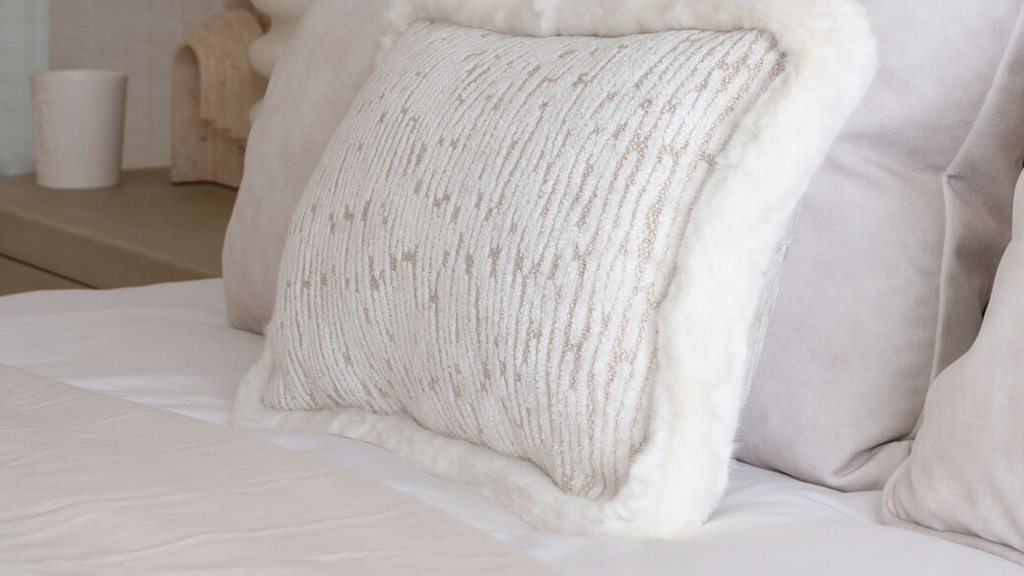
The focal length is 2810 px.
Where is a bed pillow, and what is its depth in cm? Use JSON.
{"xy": [560, 236], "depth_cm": 173.7}
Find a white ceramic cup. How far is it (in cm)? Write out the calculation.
Location: (79, 126)
Edge pixels: (77, 187), (82, 72)
Apparent size = √((82 - 77)² + (187 - 72)²) = 115 px
True size ≈ 12.3 cm
Depth = focal length × true size / apparent size = 2810 × 12.3 / 115 = 300.5 cm
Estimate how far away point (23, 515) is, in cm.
164.1
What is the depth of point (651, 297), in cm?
171.8
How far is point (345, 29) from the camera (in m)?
2.12
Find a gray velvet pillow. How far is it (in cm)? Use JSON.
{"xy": [891, 153], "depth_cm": 183.5}
